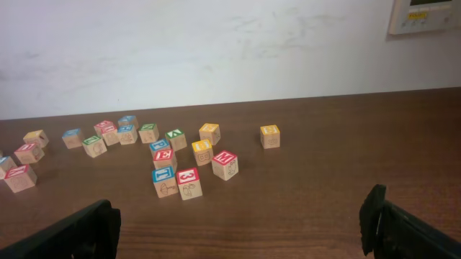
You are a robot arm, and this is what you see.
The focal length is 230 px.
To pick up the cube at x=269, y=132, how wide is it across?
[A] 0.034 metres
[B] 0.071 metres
[A]
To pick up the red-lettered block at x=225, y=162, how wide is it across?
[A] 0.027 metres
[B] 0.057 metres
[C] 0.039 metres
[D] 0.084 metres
[C]
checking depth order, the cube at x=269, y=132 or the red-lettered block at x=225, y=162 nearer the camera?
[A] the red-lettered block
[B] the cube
[A]
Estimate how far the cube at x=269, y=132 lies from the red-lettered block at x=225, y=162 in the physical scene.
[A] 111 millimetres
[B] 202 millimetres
[A]
